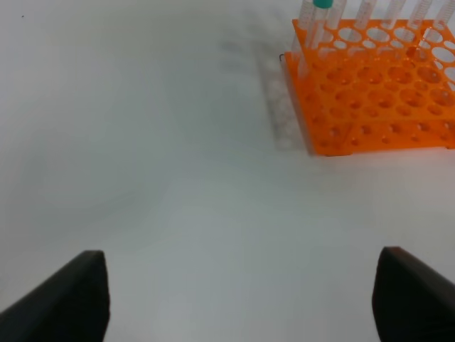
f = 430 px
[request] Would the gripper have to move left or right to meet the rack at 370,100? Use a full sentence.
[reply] To reach the rack at 370,100, the hand has to go right.
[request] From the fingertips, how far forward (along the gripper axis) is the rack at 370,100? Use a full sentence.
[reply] Looking down the gripper's axis, the fingertips are behind the rack at 370,100 by 349 millimetres.
